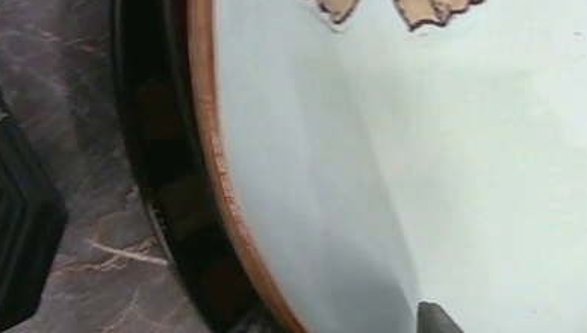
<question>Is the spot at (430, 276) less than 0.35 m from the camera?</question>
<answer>yes</answer>
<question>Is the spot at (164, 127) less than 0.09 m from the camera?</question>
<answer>no</answer>
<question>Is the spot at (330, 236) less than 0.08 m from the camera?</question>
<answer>no</answer>
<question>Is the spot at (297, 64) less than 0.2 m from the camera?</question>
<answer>yes</answer>
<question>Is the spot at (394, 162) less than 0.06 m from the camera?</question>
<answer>no</answer>
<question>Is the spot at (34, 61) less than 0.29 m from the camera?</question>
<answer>yes</answer>
